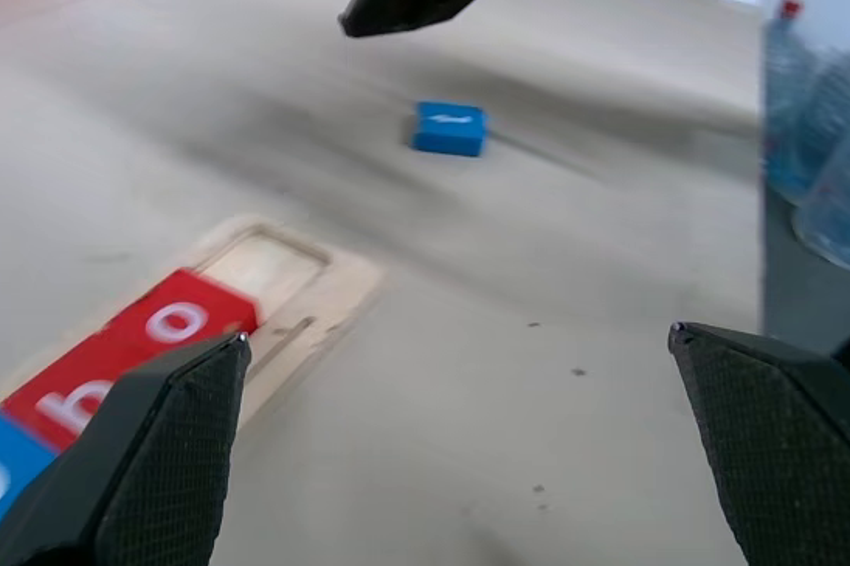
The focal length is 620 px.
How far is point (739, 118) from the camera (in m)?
0.328
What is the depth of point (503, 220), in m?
0.237
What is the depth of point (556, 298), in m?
0.207
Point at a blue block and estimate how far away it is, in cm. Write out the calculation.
Position in the image: (450, 129)
Endpoints: (418, 125), (485, 133)
Apparent size = sqrt((485 - 418)^2 + (133 - 125)^2) = 67 px
Actual size: about 2.9 cm
Depth = focal length * actual size / apparent size = 620 * 2.9 / 67 = 26.8 cm
